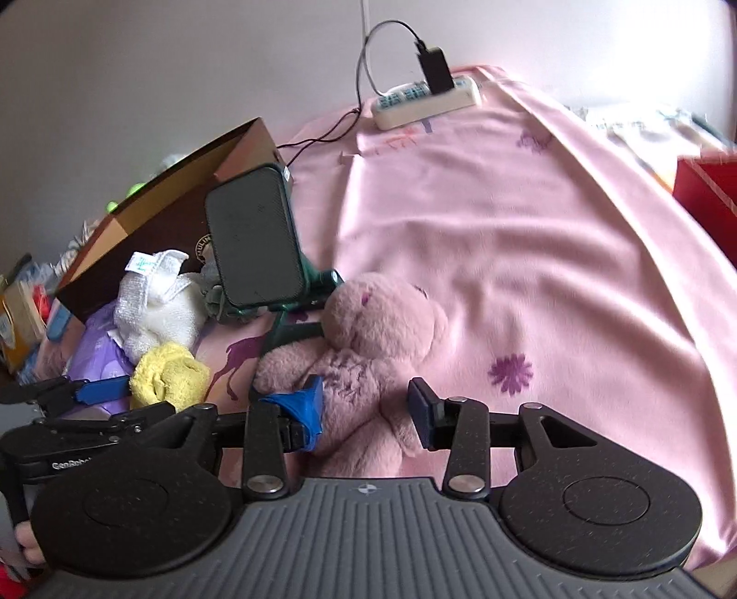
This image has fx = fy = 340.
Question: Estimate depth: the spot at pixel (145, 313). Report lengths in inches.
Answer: 9.9 in.

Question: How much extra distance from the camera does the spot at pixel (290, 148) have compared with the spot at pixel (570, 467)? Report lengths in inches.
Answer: 20.6 in.

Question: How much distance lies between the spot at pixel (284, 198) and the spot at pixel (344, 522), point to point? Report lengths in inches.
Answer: 6.7 in.

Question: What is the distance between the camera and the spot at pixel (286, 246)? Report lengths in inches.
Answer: 7.5 in.

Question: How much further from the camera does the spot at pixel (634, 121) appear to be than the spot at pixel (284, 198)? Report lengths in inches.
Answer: 10.3 in.

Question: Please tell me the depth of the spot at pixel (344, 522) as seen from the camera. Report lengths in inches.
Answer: 1.9 in.

